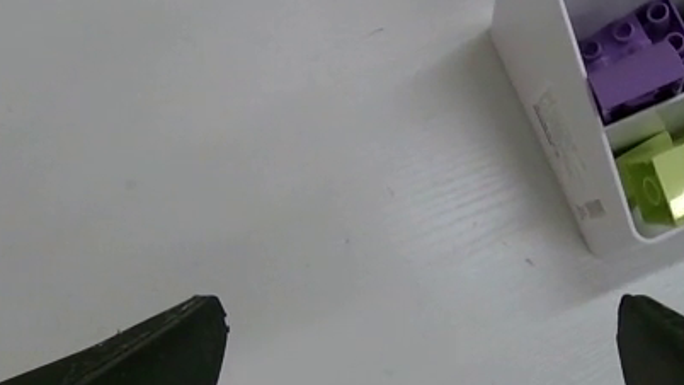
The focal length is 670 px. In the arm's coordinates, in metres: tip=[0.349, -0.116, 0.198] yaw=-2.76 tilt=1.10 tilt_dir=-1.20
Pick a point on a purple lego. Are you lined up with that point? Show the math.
Purple lego: pixel (650, 75)
Going straight down, the gripper lands at: (421, 350)
Error right in the image ≈ 0.083 m
Error up in the image ≈ 0.092 m
Image right, in the arm's axes = (cos(yaw), sin(yaw)) = (cos(-2.76), sin(-2.76)) = (-0.928, -0.372)
Image up, in the arm's axes = (-sin(yaw), cos(yaw)) = (0.372, -0.928)
Move = error right × image right + error up × image up = 0.083 × (-0.928, -0.372) + 0.092 × (0.372, -0.928) = (-0.043, -0.116) m
Target = tip + move = (0.349, -0.116) + (-0.043, -0.116) = (0.306, -0.232) m
Length of the move = √((-0.043)² + (-0.116)²) = 0.124 m
Lined up (within 0.02 m)? 0.124 ≥ 0.02, so no
